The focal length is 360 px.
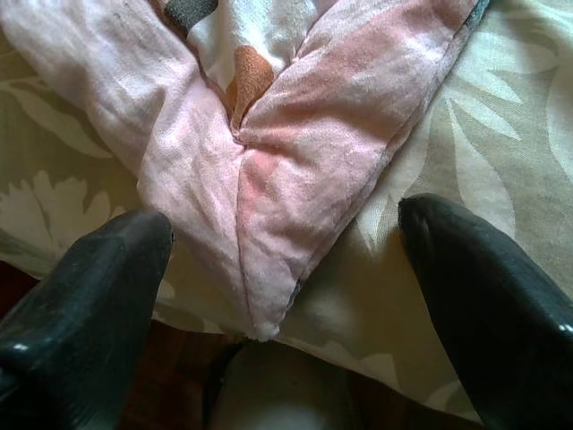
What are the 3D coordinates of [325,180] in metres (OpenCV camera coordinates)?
(0.012, -0.009, 0.102)

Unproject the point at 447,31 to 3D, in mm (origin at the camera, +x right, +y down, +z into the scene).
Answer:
(49, -53, 104)

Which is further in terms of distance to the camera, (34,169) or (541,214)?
(34,169)

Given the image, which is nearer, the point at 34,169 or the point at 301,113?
the point at 301,113

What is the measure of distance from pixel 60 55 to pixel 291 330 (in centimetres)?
11.9

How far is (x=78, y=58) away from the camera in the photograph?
0.113 m

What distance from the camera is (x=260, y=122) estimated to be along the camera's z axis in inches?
4.25

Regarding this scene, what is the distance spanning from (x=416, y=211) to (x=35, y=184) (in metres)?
0.158

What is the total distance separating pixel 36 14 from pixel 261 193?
0.317 ft

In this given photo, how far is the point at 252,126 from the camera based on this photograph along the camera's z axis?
4.27 inches

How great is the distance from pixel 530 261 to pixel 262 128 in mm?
75

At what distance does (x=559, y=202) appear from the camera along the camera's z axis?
0.329ft

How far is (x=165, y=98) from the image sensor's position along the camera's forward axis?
11.4cm

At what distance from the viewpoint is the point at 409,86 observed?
0.102m

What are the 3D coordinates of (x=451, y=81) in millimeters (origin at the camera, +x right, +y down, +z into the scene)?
(53, -41, 110)

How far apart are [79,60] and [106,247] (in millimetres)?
77

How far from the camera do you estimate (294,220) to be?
10.0 centimetres

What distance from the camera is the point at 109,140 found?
11.6cm

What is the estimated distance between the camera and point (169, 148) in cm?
10.9

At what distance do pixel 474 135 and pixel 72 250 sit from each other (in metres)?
0.112
